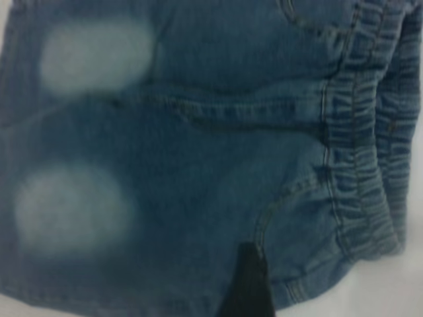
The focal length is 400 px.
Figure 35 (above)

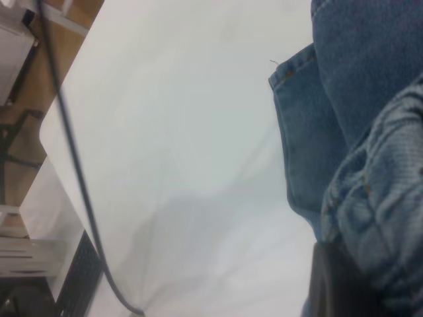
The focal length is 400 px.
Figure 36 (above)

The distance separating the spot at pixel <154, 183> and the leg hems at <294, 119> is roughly 21.7 centimetres.
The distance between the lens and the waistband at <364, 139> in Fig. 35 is 34.1 centimetres.
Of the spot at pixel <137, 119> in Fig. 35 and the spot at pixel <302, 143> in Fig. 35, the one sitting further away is the spot at pixel <137, 119> in Fig. 35.
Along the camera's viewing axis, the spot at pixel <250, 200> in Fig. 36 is 42.2 centimetres out.
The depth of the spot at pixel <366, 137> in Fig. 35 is 34.1 centimetres.
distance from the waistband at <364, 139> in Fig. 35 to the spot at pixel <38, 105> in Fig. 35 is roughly 37.3 centimetres
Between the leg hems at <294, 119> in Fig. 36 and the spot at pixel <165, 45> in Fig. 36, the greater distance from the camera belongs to the spot at pixel <165, 45> in Fig. 36.
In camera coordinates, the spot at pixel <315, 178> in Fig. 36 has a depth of 36.8 centimetres.
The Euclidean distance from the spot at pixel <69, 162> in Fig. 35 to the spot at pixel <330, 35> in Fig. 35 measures 30.2 centimetres.
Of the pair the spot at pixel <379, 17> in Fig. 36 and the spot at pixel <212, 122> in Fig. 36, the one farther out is the spot at pixel <212, 122> in Fig. 36.
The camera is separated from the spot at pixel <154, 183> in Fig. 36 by 53.0 centimetres.
